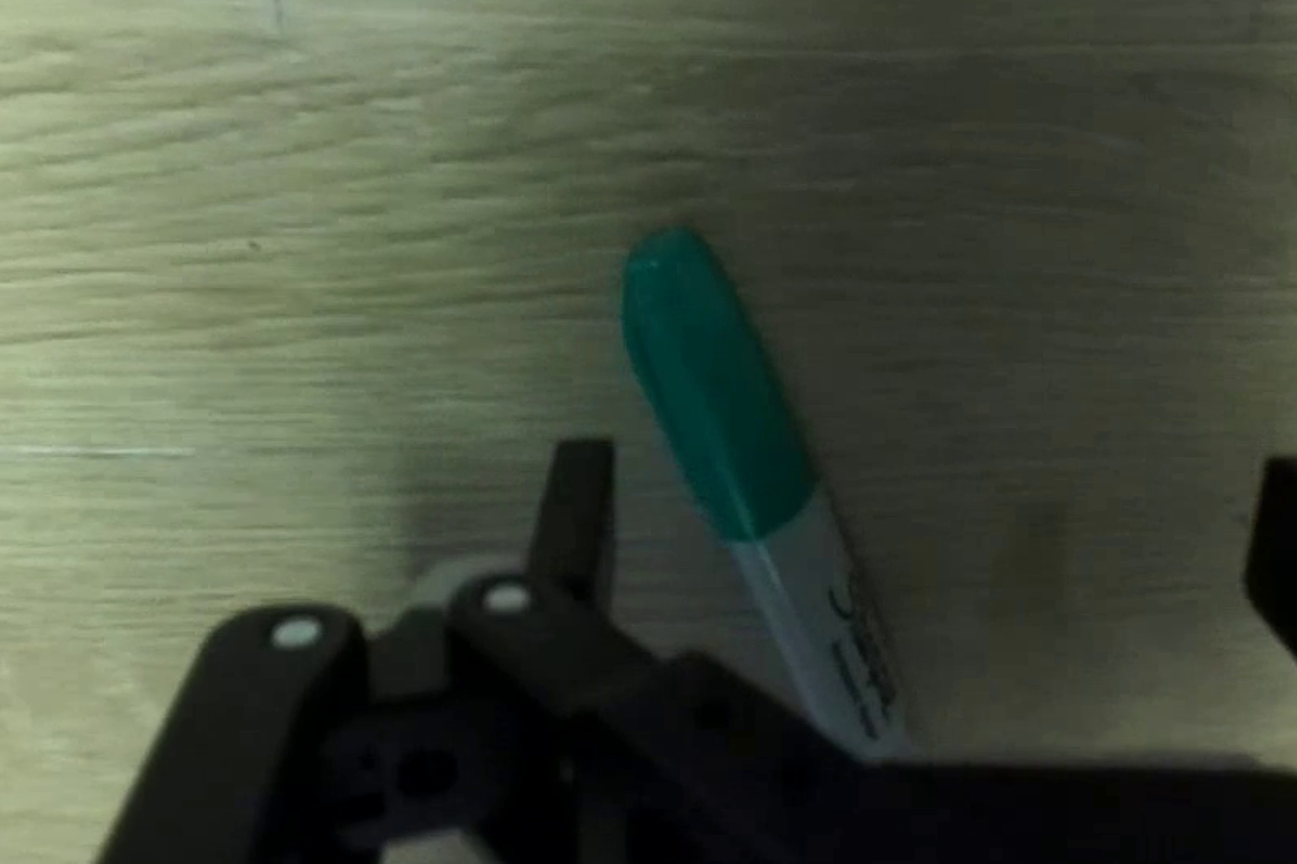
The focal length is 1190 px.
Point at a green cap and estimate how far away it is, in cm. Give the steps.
Pixel: (702, 365)
Edge pixels: (641, 243), (779, 525)
Size in the image = √((779 - 641)² + (525 - 243)²) = 314 px
Physical size ≈ 5.3 cm
Distance = focal length · physical size / size in the image = 1190 · 5.3 / 314 = 20.1 cm
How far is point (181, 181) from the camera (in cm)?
18.6
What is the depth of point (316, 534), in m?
0.212
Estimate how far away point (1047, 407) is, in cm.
22.0
